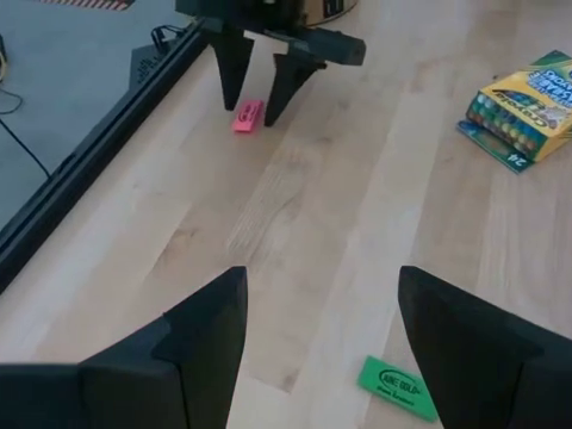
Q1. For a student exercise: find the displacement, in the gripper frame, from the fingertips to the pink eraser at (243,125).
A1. 57 millimeters left, 11 millimeters up and 293 millimeters forward

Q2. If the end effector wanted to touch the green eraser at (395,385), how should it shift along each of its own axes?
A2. 53 millimeters right, 118 millimeters down and 87 millimeters forward

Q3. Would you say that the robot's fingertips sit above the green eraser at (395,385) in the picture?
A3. yes

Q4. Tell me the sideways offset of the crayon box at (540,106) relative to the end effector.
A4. 196 millimeters right

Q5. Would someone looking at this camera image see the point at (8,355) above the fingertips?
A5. no

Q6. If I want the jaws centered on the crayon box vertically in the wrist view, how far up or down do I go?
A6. 34 millimeters up

